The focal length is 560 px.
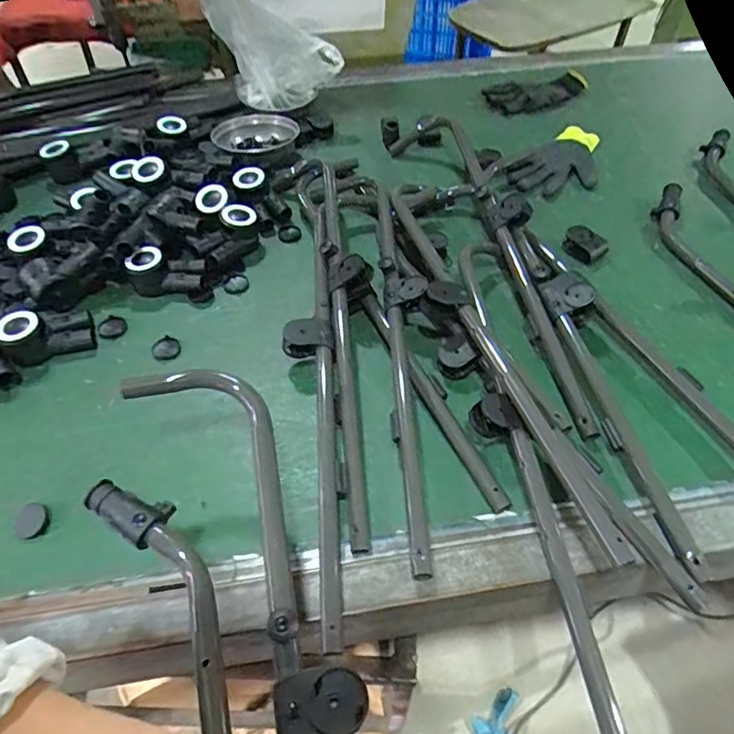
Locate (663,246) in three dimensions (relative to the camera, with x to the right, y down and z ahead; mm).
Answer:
(450, -183, 846)

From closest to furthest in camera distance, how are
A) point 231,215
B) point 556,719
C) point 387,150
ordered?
point 231,215
point 387,150
point 556,719

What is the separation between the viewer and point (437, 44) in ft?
8.402

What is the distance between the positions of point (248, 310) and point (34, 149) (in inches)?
21.02

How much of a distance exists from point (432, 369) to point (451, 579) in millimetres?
263

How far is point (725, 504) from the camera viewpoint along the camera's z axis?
562 millimetres

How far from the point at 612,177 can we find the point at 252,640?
905 millimetres

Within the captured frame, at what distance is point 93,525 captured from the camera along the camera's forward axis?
0.552m

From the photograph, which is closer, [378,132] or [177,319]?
[177,319]

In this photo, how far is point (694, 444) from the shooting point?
0.640 m

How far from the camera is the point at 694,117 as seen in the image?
1095 mm

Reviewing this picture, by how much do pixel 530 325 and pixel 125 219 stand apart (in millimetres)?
575

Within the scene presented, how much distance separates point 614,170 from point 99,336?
0.872 m

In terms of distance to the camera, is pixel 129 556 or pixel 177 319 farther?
pixel 177 319

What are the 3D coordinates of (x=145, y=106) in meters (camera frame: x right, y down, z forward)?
(-0.414, -0.487, 1.043)

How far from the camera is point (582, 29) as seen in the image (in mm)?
2163

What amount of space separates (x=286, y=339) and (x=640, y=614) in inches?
44.48

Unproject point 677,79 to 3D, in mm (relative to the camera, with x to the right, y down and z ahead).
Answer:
(672, -624, 1209)

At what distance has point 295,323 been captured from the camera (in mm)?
673

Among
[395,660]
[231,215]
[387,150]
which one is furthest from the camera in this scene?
[387,150]

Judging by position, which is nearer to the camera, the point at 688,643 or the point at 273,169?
the point at 273,169

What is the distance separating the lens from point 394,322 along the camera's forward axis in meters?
0.676

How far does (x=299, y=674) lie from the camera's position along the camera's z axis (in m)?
0.368
